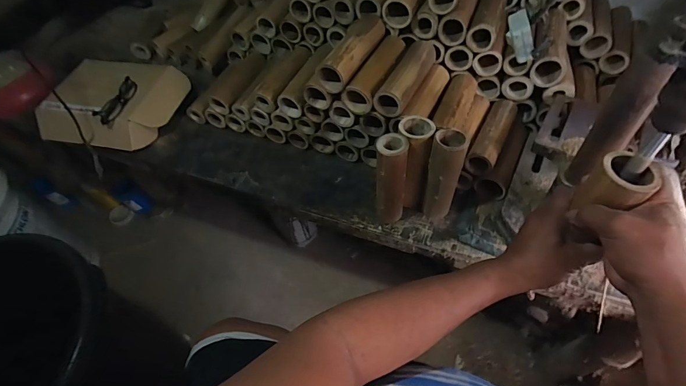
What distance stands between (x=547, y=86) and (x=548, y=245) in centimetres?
40.3

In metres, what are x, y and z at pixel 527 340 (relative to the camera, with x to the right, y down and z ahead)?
(0.526, 0.421, 1.001)

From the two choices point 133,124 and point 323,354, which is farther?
point 133,124

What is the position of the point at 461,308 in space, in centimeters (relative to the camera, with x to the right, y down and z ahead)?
(13.2, 12.8, 39.2)

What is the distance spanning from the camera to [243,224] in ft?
4.592

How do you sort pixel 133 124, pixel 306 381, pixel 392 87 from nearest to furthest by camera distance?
1. pixel 306 381
2. pixel 392 87
3. pixel 133 124

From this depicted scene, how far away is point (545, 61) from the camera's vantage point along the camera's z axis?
0.638 meters

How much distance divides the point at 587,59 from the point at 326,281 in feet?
2.966

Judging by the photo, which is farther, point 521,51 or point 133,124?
point 133,124

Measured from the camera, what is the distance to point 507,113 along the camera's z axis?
69.4 cm

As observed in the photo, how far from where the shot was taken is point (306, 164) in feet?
2.586

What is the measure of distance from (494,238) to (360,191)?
0.887ft

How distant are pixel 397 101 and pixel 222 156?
0.443 metres

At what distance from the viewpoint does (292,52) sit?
2.786ft

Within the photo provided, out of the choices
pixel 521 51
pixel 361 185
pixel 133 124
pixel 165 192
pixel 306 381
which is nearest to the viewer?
pixel 306 381

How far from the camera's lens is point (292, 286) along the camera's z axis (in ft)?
3.831

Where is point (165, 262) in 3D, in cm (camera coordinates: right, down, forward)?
(-68.6, 26.9, 138.7)

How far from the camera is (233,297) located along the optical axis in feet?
4.162

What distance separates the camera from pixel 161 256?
1392 mm

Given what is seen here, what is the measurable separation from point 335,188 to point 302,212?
84 mm

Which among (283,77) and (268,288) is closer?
(283,77)

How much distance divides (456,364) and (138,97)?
1.077 m

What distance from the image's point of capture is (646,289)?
32.2 centimetres
